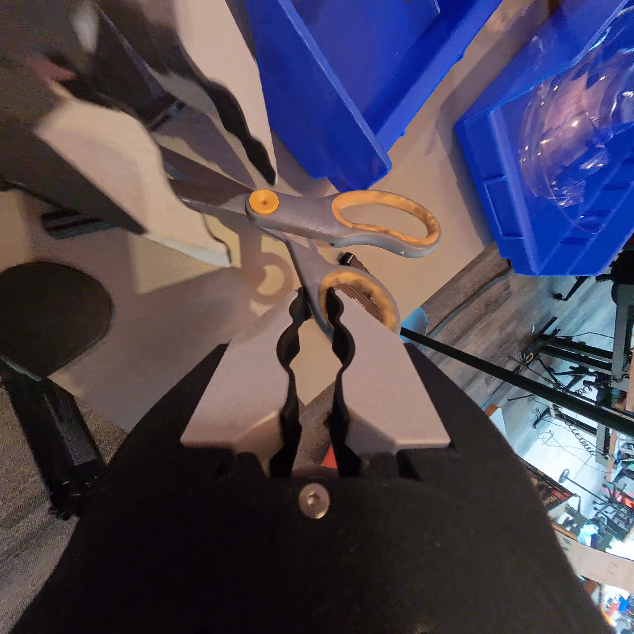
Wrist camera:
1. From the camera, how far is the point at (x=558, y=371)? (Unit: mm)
Somewhere near 2832 mm.
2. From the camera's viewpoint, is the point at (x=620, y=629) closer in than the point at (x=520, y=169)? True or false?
False.
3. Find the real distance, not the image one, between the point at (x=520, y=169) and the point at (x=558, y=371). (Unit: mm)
approx 3547 mm
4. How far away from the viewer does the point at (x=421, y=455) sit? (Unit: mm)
I'd say 61 mm.
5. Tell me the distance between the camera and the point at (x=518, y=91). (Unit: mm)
The camera is 206 mm from the point at (x=518, y=91).
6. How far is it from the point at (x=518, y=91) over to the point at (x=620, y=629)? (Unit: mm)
I get 8146 mm.
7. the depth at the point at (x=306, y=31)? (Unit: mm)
Roughly 104 mm.
